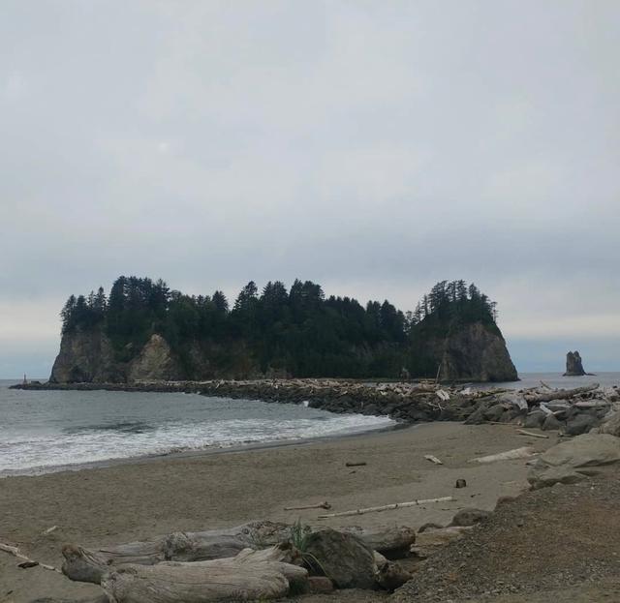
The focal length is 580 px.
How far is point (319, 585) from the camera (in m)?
5.188
